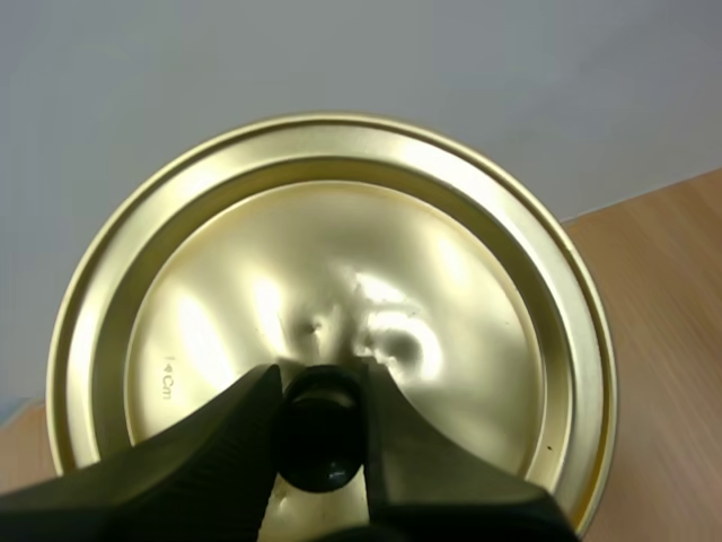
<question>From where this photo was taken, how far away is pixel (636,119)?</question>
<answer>32.7 cm</answer>
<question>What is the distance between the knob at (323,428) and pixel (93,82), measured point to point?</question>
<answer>20.9 cm</answer>
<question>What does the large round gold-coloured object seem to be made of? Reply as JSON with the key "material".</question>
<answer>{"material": "metal"}</answer>
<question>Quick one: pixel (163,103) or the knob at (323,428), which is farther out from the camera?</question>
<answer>Pixel (163,103)</answer>
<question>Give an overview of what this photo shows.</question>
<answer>A shiny, gold-coloured round lid with a stepped rim fills most of the view, with dark gripper fingers reaching in from the bottom around a round black knob. Behind it are a plain pale grey surface and a light wood-grain surface.</answer>
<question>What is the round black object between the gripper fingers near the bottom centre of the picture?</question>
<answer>It looks like a black knob.</answer>
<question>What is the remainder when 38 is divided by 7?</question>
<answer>The remainder is 3.</answer>
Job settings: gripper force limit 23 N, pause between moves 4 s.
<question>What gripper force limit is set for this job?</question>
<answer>The gripper force limit is 23 N.</answer>
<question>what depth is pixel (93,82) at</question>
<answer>21.4 cm</answer>
